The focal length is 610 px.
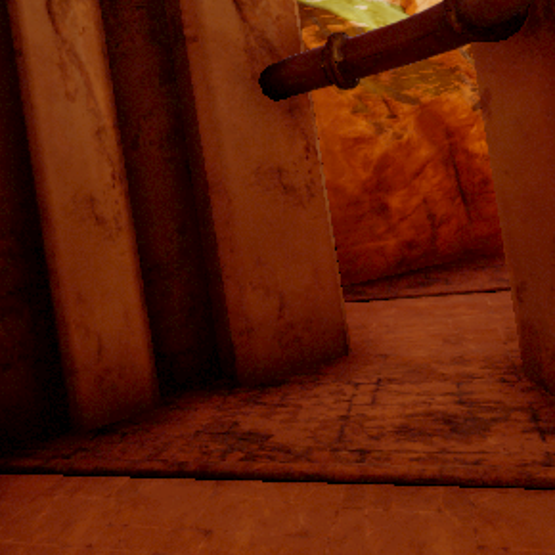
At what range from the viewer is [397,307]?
11.8 meters

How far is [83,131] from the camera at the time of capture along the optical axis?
7.28 m

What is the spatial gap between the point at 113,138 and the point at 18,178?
131 cm

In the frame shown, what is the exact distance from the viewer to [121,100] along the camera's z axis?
7.86m

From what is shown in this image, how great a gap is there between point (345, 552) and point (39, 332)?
15.0 ft

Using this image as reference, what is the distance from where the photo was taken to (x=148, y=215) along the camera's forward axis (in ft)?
26.9

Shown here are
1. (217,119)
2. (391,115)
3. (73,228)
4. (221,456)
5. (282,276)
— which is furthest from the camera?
(391,115)

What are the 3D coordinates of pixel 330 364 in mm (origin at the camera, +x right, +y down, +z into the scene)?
(669, 1136, 9047)

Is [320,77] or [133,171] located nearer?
[320,77]

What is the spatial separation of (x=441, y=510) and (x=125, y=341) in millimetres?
4161

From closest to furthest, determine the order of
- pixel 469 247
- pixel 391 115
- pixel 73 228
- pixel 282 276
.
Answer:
pixel 73 228
pixel 282 276
pixel 391 115
pixel 469 247

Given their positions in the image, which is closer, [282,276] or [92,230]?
[92,230]

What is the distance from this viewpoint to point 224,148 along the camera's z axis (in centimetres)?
806

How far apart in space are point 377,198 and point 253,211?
672 centimetres

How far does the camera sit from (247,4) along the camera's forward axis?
8.09 meters

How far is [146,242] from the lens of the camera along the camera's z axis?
324 inches

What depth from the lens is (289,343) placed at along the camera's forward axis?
8818 millimetres

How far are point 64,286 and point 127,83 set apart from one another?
286cm

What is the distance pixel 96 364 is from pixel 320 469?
10.4 feet

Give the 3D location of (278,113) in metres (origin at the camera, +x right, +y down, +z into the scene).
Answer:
(-0.01, -2.34, 8.47)

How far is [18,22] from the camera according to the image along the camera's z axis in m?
6.77

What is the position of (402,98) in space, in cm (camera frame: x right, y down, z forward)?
(297, -441, 1483)

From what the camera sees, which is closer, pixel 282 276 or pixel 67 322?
pixel 67 322
